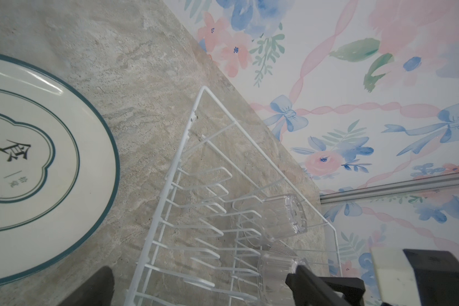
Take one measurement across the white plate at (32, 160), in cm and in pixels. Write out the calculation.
Physical size ≈ 17.7 cm
Opposite edges: (31, 65), (31, 273)
Size in pixels = 273 − 65 = 208 px
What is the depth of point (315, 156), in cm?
67.7
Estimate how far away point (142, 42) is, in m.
0.318
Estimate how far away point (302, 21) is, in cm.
37.9
